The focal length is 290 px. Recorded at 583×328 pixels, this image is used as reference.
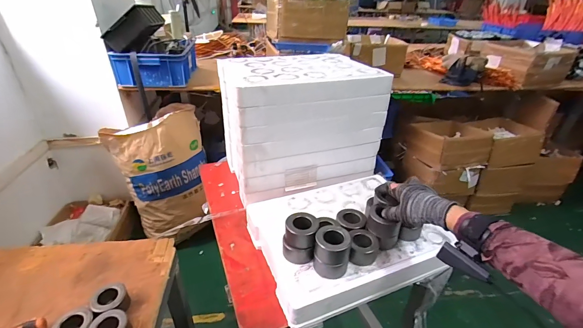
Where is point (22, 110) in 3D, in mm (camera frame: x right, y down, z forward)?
(-1142, -227, 1251)

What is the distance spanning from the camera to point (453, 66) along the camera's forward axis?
1572 millimetres

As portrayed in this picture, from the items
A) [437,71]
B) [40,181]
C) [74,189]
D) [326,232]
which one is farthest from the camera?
[437,71]

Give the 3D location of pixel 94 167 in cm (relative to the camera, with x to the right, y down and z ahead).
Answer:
(-110.9, 1.8, 165.6)

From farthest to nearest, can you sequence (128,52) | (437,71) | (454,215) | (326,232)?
(437,71) → (128,52) → (326,232) → (454,215)

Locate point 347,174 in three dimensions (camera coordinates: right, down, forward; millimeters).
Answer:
(152, 28, 802)

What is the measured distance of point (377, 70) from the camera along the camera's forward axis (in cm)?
71.8

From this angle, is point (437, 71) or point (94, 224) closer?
point (94, 224)

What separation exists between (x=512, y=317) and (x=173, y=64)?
1.77 meters

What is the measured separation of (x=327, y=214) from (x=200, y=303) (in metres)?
1.09

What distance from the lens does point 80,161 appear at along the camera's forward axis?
1581mm

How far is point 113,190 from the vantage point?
5.782 feet

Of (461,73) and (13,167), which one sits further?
(461,73)

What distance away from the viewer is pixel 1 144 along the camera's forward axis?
1.16m

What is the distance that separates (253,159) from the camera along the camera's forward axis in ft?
2.26

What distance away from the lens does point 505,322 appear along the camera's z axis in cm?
123.5

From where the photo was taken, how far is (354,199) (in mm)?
716

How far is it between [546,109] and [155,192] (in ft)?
6.67

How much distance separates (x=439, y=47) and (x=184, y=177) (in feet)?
6.51

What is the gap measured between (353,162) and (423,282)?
330 mm

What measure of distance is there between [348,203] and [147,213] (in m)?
1.09

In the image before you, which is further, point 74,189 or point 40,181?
point 74,189

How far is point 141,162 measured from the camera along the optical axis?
1.28 metres
